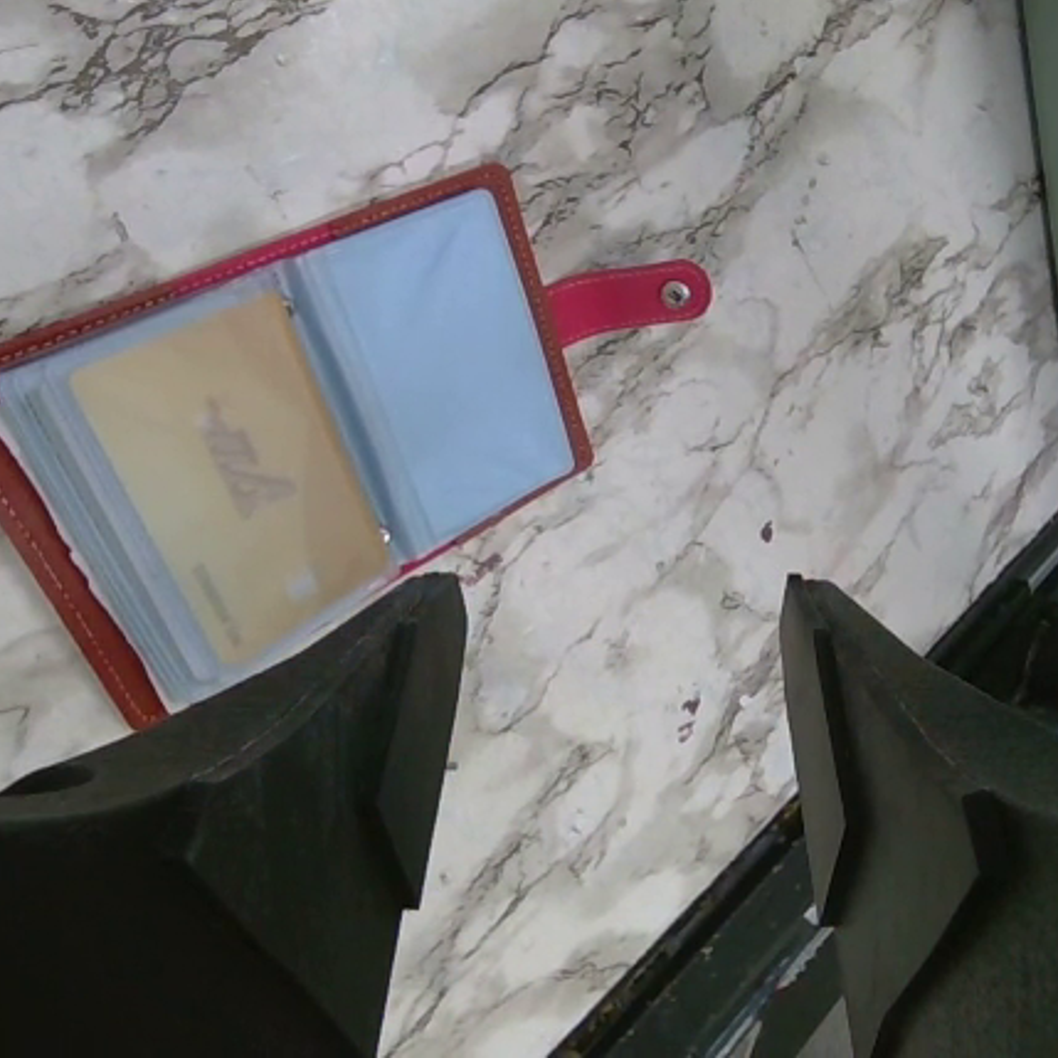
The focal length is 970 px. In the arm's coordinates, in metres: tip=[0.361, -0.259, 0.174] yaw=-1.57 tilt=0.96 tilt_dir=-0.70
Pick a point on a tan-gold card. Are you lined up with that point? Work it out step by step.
Tan-gold card: at (208, 418)
Where the gripper would land, going straight down: (270, 470)
Gap right in the image: about -0.014 m
Gap up in the image: about 0.016 m
Image right, in the arm's axes = (cos(yaw), sin(yaw)) = (cos(-1.57), sin(-1.57)) = (0.001, -1.000)
Image up, in the arm's axes = (-sin(yaw), cos(yaw)) = (1.000, 0.001)
Move = gap right * image right + gap up * image up = -0.014 * (0.001, -1.000) + 0.016 * (1.000, 0.001) = (0.016, 0.014) m
New position = tip + move = (0.361, -0.259) + (0.016, 0.014) = (0.377, -0.245) m
Length of the move = sqrt(0.016^2 + 0.014^2) = 0.021 m
Lined up (within 0.02 m)? 0.021 >= 0.02, so no
